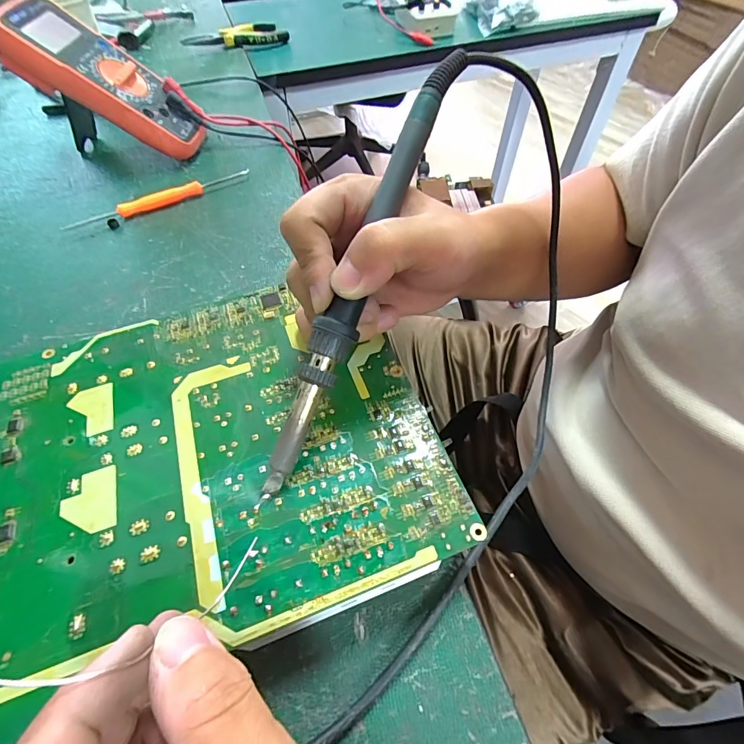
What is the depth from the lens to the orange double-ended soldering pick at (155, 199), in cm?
39.0
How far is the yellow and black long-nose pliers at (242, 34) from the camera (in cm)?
61.6
